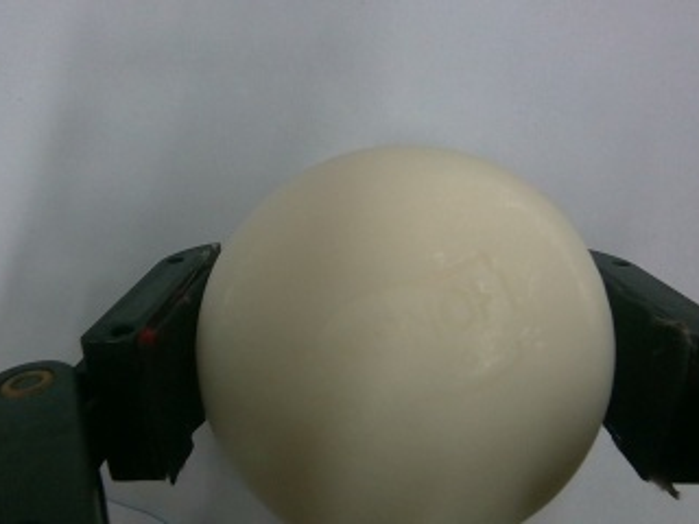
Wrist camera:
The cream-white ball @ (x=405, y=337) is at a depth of 6.5 centimeters.
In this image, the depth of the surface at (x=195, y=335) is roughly 7.9 centimeters.
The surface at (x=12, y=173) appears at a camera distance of 10.9 centimeters.
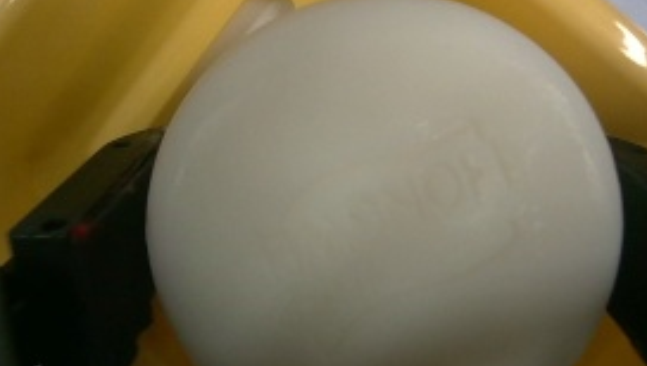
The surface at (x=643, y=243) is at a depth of 7.4 centimeters.
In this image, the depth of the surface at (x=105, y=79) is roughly 10.3 centimeters.
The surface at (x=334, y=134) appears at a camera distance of 6.5 centimeters.
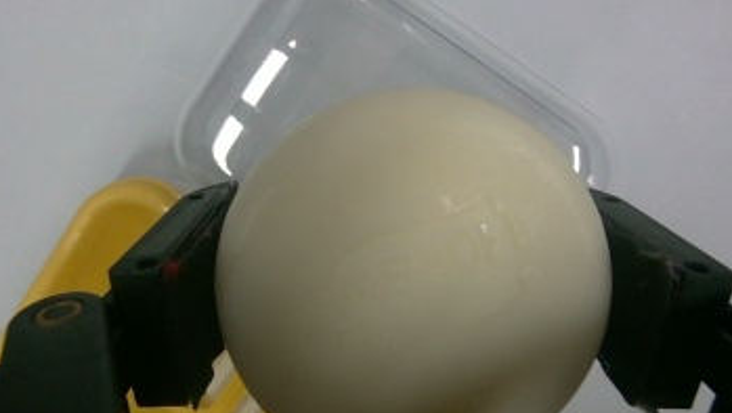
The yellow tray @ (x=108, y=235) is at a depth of 14.8 centimeters.
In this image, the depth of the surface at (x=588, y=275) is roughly 7.4 centimeters.
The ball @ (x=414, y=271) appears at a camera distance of 6.7 centimeters.
